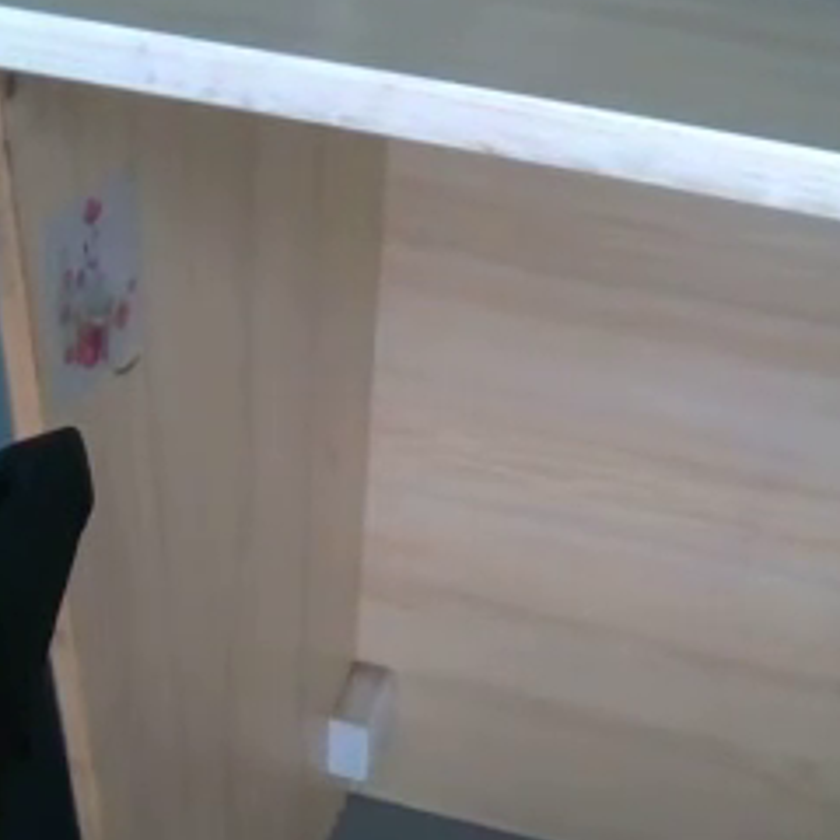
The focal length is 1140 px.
<question>Depth reading at the small sticker at 89,285? Answer in a sentence.</question>
<answer>I'd estimate 0.470 meters.</answer>
<question>So how long's the small sticker at 89,285? Tell me briefly.</question>
<answer>Best guess, 0.084 meters.</answer>
